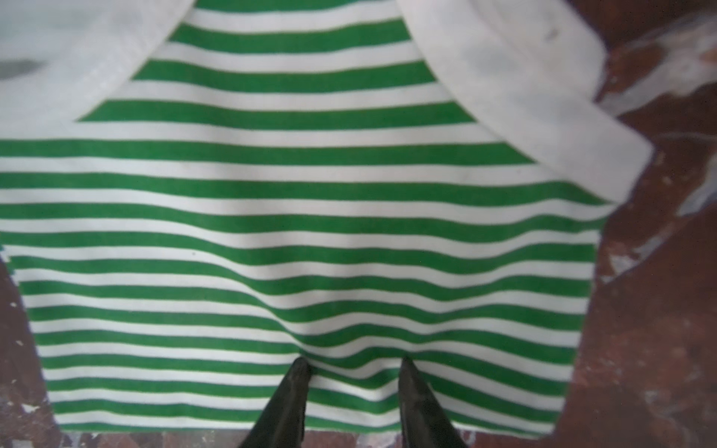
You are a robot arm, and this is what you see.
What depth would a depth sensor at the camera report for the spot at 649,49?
Approx. 6.8cm.
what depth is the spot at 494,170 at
Approx. 7.2cm.
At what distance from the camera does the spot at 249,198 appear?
Approx. 7.8cm.
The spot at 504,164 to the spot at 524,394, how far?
Approx. 7.3cm.
